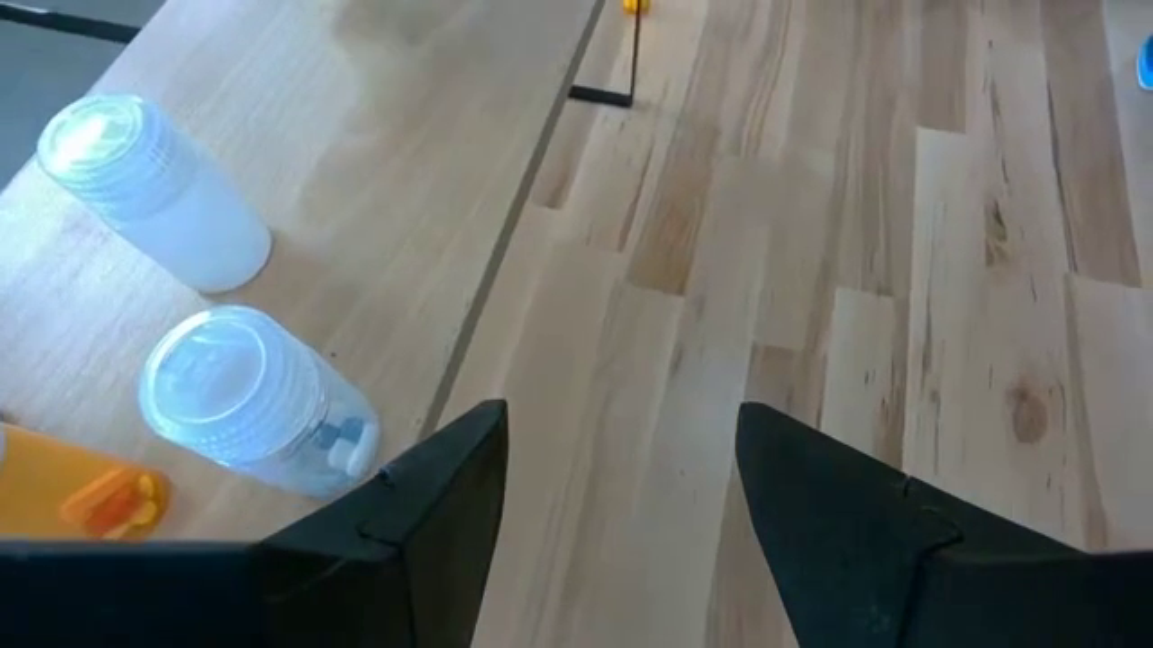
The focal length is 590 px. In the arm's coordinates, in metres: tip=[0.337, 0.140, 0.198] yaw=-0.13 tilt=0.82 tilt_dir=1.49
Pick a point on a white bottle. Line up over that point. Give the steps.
White bottle: at (118, 155)
Where the gripper would land: (624, 556)
Offset right in the image ≈ -0.131 m
Offset up in the image ≈ 0.077 m
Image right, in the arm's axes = (cos(yaw), sin(yaw)) = (cos(-0.13), sin(-0.13)) = (0.992, -0.130)
Image up, in the arm's axes = (-sin(yaw), cos(yaw)) = (0.130, 0.992)
Move = offset right * image right + offset up * image up = -0.131 * (0.992, -0.130) + 0.077 * (0.130, 0.992) = (-0.120, 0.093) m
Goal = tip + move = (0.337, 0.140) + (-0.120, 0.093) = (0.217, 0.233) m
Distance to move = sqrt((-0.120)^2 + 0.093^2) = 0.152 m
Lined up before the move (within 0.02 m)? 0.152 >= 0.02, so no
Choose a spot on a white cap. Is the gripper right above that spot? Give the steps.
White cap: at (229, 378)
Where the gripper would land: (624, 556)
Offset right in the image ≈ -0.080 m
Offset up in the image ≈ 0.012 m
Image right, in the arm's axes = (cos(yaw), sin(yaw)) = (cos(-0.13), sin(-0.13)) = (0.992, -0.130)
Image up, in the arm's axes = (-sin(yaw), cos(yaw)) = (0.130, 0.992)
Move = offset right * image right + offset up * image up = -0.080 * (0.992, -0.130) + 0.012 * (0.130, 0.992) = (-0.078, 0.022) m
Goal = tip + move = (0.337, 0.140) + (-0.078, 0.022) = (0.259, 0.162) m
Distance to move = sqrt((-0.078)^2 + 0.022^2) = 0.081 m
Lined up (within 0.02 m)? 0.081 >= 0.02, so no
